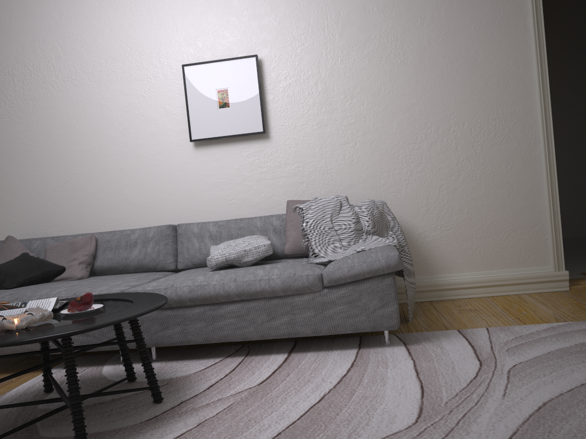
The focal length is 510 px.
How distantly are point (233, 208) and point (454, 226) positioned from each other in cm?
164

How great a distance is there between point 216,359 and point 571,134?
5922 millimetres

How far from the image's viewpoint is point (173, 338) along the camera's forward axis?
8.94 feet

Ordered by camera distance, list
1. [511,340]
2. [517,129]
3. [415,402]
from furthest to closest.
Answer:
[517,129] > [511,340] > [415,402]

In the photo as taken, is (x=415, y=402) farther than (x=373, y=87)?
No

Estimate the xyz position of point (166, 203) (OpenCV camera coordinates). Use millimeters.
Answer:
(-1131, -125, 3899)

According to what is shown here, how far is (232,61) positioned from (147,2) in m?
0.83

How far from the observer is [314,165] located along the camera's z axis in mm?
3753

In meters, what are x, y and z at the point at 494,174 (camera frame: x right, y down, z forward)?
(1.29, -0.32, 3.61)

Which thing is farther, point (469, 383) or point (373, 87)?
point (373, 87)

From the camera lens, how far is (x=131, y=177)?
12.9ft

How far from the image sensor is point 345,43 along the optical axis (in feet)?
12.1

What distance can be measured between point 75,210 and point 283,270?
2150mm

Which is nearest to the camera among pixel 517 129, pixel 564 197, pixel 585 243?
pixel 517 129

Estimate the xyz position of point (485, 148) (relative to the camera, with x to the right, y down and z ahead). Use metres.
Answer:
(1.23, -0.51, 3.61)

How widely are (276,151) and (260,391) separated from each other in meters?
2.03

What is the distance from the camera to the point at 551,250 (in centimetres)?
356

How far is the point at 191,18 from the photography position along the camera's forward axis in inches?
150

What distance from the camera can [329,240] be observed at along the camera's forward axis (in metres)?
3.20

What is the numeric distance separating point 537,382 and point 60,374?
2.38 metres

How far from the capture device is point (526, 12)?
139 inches

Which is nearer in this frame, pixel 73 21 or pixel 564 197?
pixel 73 21

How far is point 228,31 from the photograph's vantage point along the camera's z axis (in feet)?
12.4
